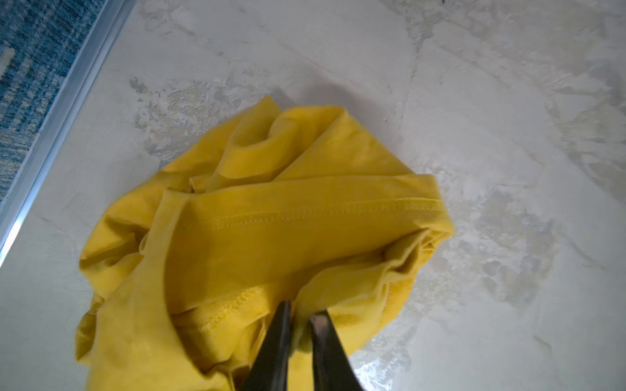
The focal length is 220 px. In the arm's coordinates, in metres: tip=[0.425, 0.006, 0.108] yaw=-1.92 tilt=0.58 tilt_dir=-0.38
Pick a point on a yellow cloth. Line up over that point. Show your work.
Yellow cloth: at (288, 210)
Where the gripper would land: (300, 316)
Gap right in the image: about -0.006 m
Gap up in the image: about 0.043 m
Image right, in the arm's axes = (cos(yaw), sin(yaw)) = (cos(-1.92), sin(-1.92)) = (-0.342, -0.940)
Image up, in the arm's axes = (-sin(yaw), cos(yaw)) = (0.940, -0.342)
Move = gap right * image right + gap up * image up = -0.006 * (-0.342, -0.940) + 0.043 * (0.940, -0.342) = (0.042, -0.009) m
Target = tip + move = (0.425, 0.006) + (0.042, -0.009) = (0.467, -0.003) m
Length of the move = sqrt(0.042^2 + (-0.009)^2) = 0.043 m
Lined up before moving (within 0.02 m)? 0.043 >= 0.02, so no
